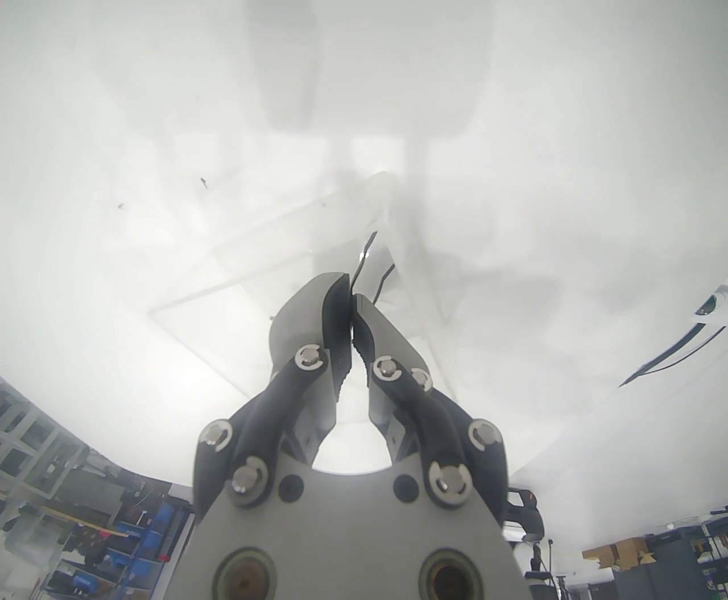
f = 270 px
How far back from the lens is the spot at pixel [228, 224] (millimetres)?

122 mm

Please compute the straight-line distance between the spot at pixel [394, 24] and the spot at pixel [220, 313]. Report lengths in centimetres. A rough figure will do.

16 cm

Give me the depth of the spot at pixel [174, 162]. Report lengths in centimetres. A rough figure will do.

11 cm

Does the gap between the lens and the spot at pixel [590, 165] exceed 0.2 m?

no

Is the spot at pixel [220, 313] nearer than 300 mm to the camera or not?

yes

